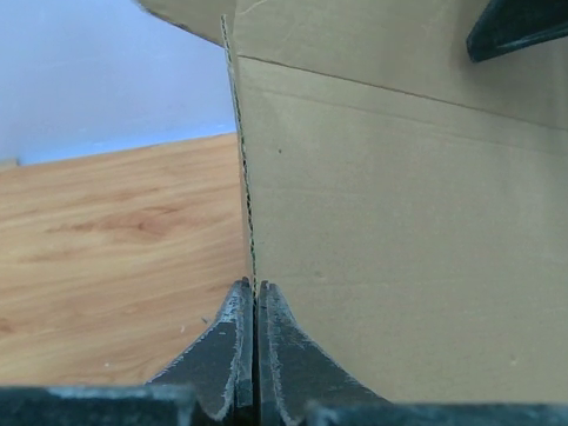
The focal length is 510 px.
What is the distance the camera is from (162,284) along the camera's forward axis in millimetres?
442

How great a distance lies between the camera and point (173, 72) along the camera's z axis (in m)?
0.61

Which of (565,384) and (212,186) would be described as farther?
(212,186)

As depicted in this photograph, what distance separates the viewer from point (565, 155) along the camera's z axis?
11.96 inches

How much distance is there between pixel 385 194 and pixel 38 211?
0.41 meters

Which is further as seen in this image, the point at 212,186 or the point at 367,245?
the point at 212,186

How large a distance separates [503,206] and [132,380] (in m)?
0.27

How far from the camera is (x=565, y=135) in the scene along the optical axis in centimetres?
30.7

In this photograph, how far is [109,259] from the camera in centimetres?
46.3

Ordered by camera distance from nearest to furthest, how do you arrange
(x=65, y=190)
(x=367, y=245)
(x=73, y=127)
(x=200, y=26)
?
(x=200, y=26), (x=367, y=245), (x=65, y=190), (x=73, y=127)

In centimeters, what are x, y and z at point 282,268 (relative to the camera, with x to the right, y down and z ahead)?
(-0.1, 2.1, 18.9)

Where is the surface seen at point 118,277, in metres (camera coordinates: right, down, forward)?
(-0.148, 0.057, 0.445)

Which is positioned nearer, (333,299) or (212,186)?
(333,299)

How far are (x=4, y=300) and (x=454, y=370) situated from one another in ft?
1.19

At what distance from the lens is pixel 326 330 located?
0.19 meters

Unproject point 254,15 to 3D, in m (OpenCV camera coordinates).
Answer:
(-0.012, -0.076, 0.200)

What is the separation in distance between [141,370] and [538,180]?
293 mm

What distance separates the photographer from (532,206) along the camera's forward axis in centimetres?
27.9

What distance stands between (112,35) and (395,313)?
478 millimetres

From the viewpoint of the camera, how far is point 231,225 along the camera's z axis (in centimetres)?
51.5

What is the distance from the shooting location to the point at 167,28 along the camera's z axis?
578mm

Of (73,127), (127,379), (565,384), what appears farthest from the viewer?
(73,127)

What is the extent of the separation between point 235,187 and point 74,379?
0.909ft
